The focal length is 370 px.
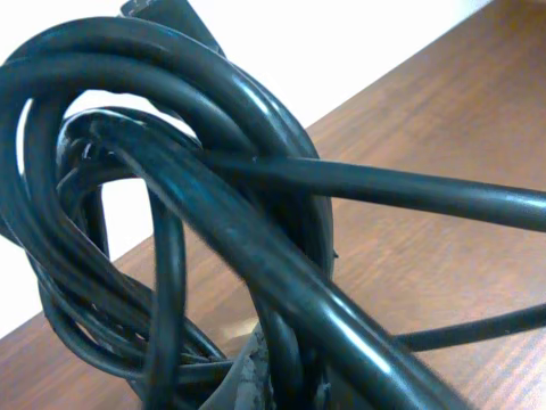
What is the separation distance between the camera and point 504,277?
0.379 m

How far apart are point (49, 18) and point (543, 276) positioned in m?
0.527

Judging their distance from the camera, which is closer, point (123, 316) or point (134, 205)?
point (123, 316)

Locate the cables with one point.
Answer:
(225, 171)

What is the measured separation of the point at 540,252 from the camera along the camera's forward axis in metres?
0.387

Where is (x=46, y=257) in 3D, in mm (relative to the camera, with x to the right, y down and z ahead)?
(-60, 14, 103)

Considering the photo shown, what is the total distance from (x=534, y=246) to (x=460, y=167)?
5.43 inches

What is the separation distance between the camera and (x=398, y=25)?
588 mm

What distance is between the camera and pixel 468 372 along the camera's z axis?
33.1 cm

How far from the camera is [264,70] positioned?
0.473m

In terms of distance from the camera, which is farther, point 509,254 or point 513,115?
point 513,115

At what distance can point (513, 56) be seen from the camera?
607 mm

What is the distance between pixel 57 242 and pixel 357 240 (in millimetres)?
378

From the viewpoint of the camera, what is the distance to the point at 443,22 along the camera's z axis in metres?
0.660

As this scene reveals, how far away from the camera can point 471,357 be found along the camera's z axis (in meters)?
0.339

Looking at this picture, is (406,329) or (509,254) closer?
(406,329)

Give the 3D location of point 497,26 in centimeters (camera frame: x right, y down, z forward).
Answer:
(43.2, -34.3, 67.0)

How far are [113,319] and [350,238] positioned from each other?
36.3cm
